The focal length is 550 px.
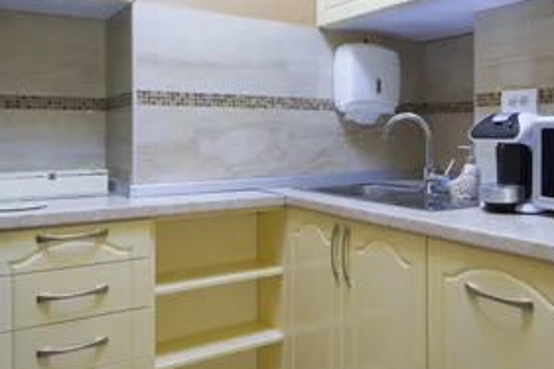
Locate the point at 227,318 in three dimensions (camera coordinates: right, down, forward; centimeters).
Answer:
(-18, 51, 225)

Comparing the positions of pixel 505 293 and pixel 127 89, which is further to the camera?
pixel 127 89

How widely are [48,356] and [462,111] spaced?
1770 millimetres

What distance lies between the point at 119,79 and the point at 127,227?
0.64 m

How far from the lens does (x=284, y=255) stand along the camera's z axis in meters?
2.06

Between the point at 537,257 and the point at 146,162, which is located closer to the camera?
the point at 537,257

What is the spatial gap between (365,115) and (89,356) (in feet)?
4.52

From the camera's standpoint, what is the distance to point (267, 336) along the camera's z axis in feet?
6.91

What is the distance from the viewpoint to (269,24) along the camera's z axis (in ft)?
7.21

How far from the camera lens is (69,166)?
2.20 meters

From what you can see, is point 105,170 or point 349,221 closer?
point 349,221

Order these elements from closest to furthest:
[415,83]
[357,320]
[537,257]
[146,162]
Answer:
1. [537,257]
2. [357,320]
3. [146,162]
4. [415,83]

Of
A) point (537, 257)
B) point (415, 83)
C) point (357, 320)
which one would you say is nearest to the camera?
point (537, 257)

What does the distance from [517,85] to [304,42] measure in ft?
2.96

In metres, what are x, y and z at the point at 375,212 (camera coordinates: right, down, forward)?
(0.28, 0.07, 1.52)

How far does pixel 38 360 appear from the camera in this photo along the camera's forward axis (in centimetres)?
168

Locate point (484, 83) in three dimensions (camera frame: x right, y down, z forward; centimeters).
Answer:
(77, -38, 194)

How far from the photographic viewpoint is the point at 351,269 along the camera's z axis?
1.68 meters

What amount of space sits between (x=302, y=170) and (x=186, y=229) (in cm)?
53

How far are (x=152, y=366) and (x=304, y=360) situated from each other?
0.50 meters

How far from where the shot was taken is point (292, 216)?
1.98m

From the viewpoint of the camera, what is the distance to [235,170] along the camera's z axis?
2.18 metres

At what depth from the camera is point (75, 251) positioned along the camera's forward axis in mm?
1688
